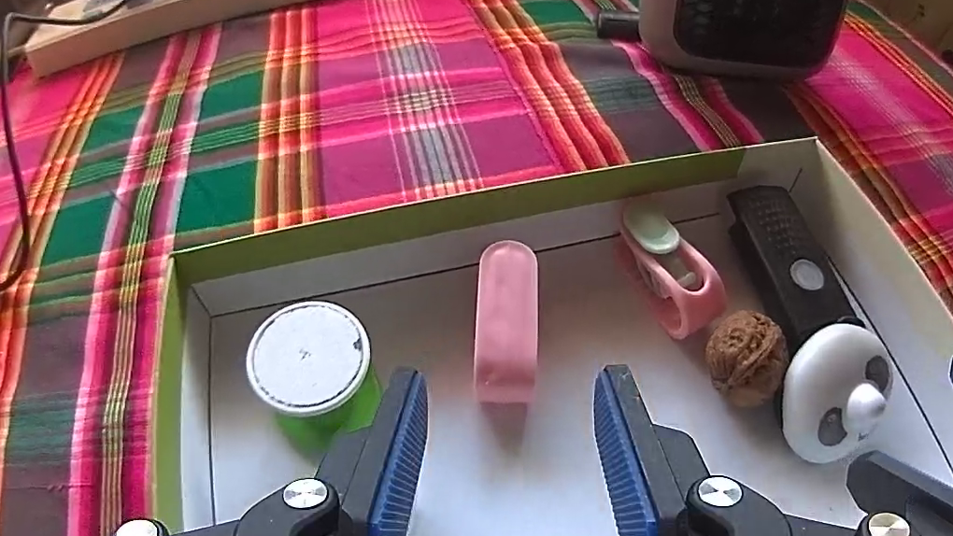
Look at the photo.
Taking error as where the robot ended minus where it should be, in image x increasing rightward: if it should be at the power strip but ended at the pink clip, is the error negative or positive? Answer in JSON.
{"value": "positive"}
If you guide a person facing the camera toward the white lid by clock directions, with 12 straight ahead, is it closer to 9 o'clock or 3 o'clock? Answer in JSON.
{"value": "3 o'clock"}
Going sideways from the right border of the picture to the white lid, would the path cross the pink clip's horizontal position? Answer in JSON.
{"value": "yes"}
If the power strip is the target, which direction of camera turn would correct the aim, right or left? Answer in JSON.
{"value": "left"}
